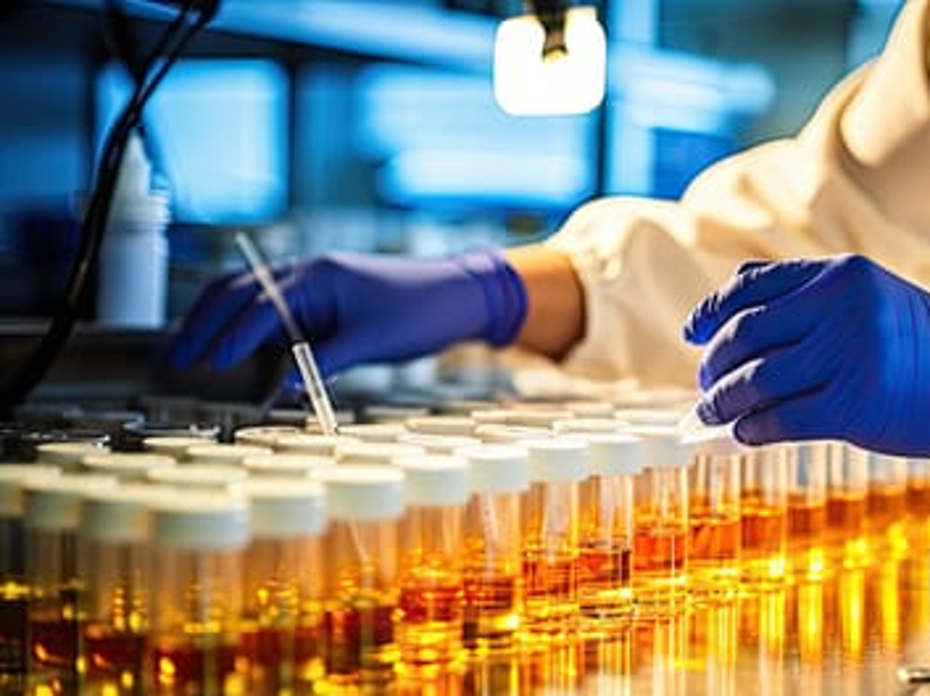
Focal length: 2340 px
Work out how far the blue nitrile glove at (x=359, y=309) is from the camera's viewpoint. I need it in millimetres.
1230
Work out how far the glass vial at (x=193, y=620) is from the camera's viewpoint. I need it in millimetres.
789
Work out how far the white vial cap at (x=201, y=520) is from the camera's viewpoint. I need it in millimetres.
776
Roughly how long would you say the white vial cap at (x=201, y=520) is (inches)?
1.2
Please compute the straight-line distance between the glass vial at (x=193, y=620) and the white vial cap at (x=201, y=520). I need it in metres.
0.037
